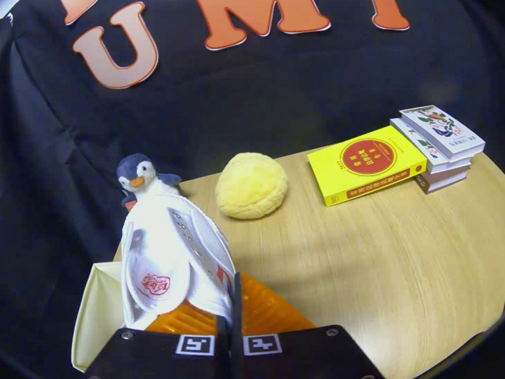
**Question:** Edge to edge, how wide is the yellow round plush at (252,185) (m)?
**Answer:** 0.154 m.

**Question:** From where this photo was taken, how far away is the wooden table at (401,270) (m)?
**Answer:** 0.280 m.

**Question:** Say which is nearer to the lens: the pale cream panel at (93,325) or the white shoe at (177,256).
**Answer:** The white shoe.

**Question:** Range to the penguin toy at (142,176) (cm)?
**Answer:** 51.5 cm.

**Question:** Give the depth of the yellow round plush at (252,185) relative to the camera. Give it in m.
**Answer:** 0.457 m.

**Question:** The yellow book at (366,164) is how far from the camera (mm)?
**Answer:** 442 mm.

